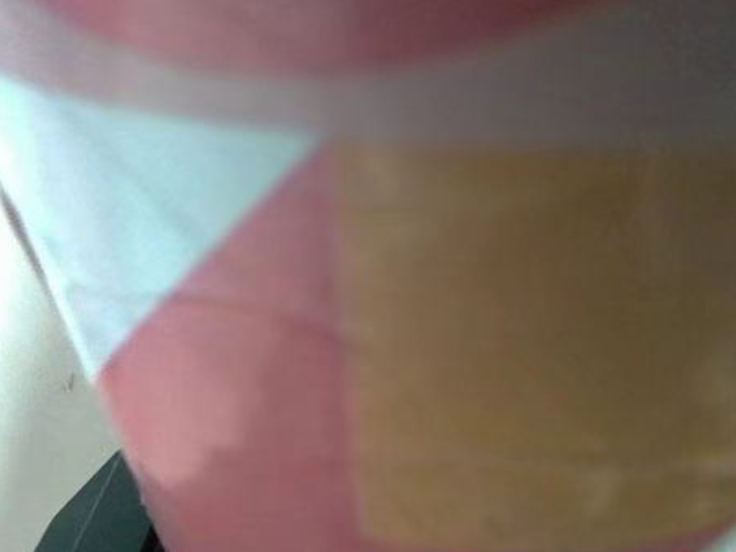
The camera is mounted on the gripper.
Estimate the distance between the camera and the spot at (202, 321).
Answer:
0.051 m.
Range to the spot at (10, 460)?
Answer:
0.137 m.
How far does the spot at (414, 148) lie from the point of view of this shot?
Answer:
0.058 m.
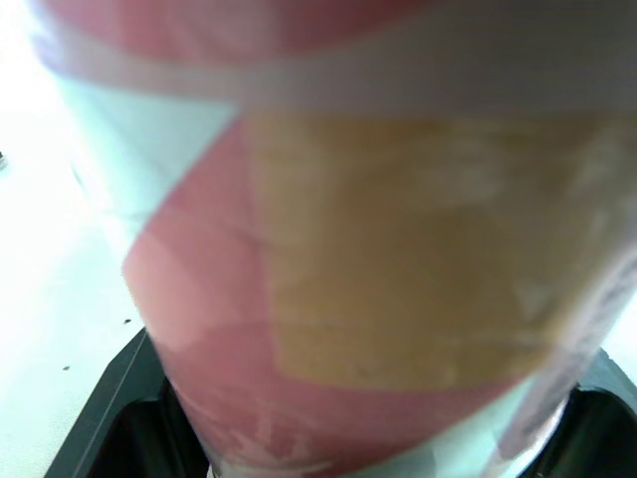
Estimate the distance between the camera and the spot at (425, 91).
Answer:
0.047 m.
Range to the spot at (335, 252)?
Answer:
0.052 m.
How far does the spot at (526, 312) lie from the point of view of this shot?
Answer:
0.058 m.
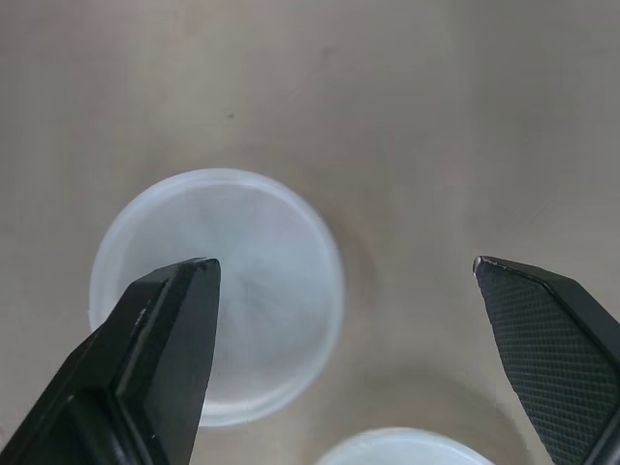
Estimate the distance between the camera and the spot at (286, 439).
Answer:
0.097 m.
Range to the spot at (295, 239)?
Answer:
0.103 m.
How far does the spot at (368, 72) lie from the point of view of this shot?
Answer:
0.111 m.
